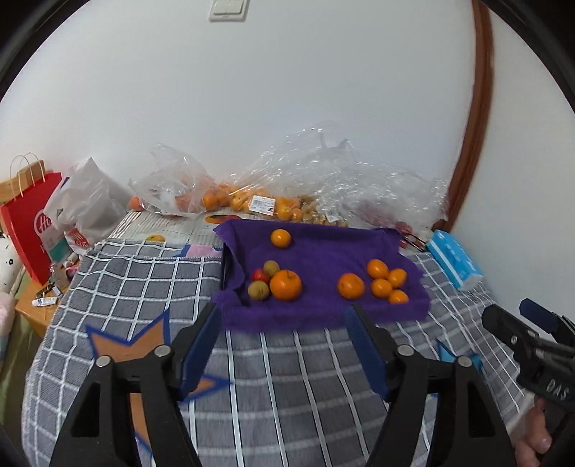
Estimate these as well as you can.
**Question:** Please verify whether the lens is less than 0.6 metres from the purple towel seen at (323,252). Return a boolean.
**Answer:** True

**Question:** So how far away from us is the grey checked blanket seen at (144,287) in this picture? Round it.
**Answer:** 0.27 metres

